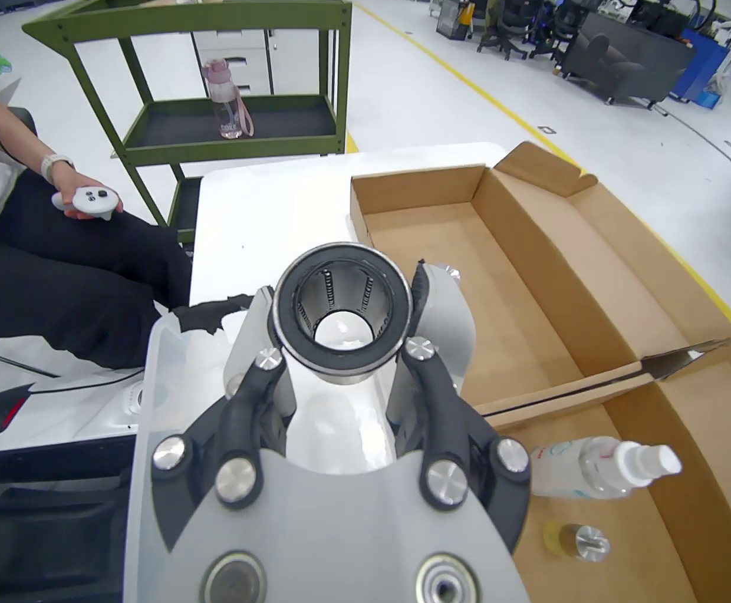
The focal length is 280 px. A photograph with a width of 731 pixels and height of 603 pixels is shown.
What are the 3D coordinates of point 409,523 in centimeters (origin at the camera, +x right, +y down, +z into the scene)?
(0.8, 4.2, 5.4)

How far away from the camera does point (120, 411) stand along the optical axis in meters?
0.47

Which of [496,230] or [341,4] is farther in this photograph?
[341,4]

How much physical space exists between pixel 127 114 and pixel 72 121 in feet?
1.32

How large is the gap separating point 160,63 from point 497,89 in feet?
10.00

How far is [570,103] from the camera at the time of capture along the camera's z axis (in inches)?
90.76

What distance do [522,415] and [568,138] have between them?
8.135ft

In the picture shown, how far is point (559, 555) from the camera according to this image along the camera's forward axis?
22.9cm

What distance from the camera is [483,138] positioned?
5.913 feet

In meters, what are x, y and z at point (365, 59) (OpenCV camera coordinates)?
(-0.009, -2.398, 2.582)

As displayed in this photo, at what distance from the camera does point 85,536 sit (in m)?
0.42

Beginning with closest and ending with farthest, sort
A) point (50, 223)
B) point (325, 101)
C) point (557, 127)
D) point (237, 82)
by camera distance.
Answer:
point (50, 223), point (325, 101), point (237, 82), point (557, 127)

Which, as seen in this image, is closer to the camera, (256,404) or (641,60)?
(256,404)

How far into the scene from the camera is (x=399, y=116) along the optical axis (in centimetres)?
192.0

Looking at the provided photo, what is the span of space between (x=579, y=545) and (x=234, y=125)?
1.17 m

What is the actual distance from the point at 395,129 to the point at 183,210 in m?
1.43

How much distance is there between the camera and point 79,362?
1.677ft

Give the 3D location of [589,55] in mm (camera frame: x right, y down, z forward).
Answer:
(2110, -2296, 2352)

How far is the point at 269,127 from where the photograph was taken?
924mm

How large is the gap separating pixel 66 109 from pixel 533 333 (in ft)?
10.45

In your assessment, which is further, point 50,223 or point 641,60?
point 641,60

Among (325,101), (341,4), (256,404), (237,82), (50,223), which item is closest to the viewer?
(256,404)

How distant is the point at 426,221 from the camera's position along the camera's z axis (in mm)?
428
